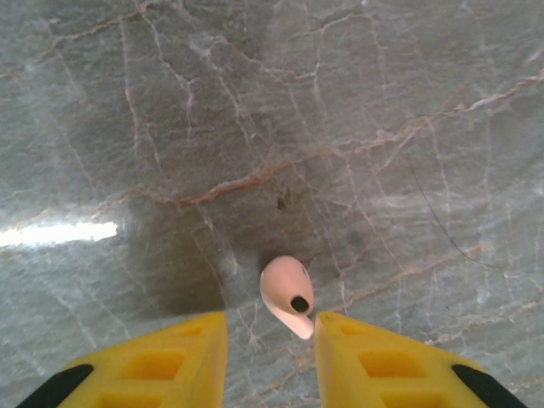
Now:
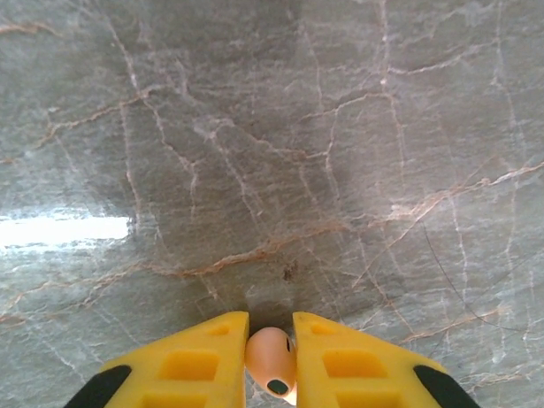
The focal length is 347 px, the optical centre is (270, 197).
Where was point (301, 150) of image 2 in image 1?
[290, 71]
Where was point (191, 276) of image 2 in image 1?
[187, 204]
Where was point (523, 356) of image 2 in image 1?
[505, 296]
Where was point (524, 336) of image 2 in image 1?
[506, 274]
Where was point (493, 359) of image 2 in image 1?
[478, 300]
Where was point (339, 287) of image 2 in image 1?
[330, 217]
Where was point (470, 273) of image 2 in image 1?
[452, 205]
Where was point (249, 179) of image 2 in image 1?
[242, 99]
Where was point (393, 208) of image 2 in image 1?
[378, 133]
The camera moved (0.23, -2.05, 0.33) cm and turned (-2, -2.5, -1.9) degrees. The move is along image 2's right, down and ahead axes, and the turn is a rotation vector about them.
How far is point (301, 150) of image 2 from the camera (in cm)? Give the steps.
In image 1: (290, 71)
Lens distortion: small
With the camera's turn undone = (290, 71) rotated by (2, 2.5, 1.9) degrees = (310, 58)
Disparity in y = 58 − 150 = -92 px
Pixels from centre = 58 − 197 = -139 px
Depth = (focal length × move down − pixels from centre × move ahead) / disparity = (347 × (-2.05) − (-139) × 0.33) / (-92) = (-711.35 − (-45.87)) / (-92) = -665.48 / (-92) = 7.2 cm
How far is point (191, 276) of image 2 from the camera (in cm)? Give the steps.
In image 1: (187, 204)
Lens distortion: small
With the camera's turn undone = (187, 204) rotated by (2, 2.5, 1.9) degrees = (203, 189)
Disparity in y = 189 − 276 = -87 px
Pixels from centre = 189 − 197 = -8 px
Depth = (focal length × move down − pixels from centre × move ahead) / disparity = (347 × (-2.05) − (-8) × 0.33) / (-87) = (-711.35 − (-2.64)) / (-87) = -708.71 / (-87) = 8.1 cm
